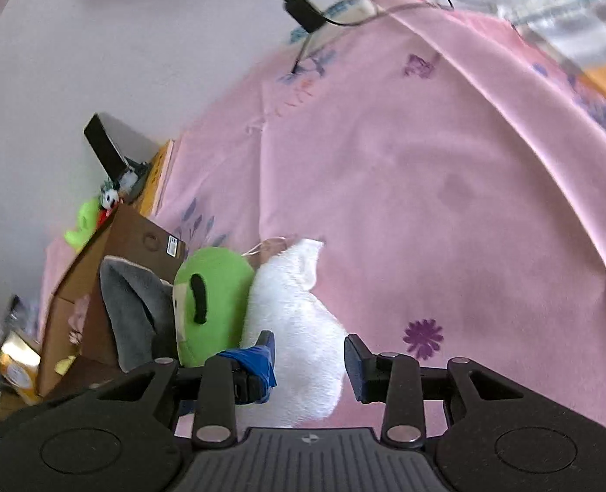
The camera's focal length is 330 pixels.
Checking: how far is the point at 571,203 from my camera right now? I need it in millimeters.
Roughly 144 mm.
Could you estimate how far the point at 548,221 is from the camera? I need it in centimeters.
Roughly 15.2 cm.
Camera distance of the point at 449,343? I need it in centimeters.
Roughly 16.4 cm.
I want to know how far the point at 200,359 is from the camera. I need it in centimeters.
Roughly 20.1 cm.
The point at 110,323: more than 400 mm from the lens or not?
No.
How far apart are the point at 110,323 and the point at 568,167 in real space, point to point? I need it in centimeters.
Roughly 39.5 cm.
